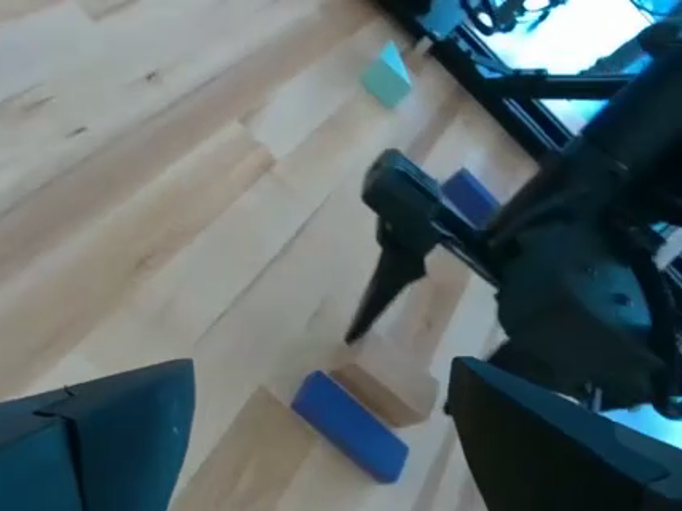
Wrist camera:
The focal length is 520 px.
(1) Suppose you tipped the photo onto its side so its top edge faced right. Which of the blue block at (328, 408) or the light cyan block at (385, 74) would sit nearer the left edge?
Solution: The blue block
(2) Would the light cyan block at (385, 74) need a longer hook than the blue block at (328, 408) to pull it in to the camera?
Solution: Yes
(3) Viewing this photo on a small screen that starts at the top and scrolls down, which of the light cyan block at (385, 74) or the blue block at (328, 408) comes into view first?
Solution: The light cyan block
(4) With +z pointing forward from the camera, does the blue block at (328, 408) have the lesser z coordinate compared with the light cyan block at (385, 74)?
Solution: Yes
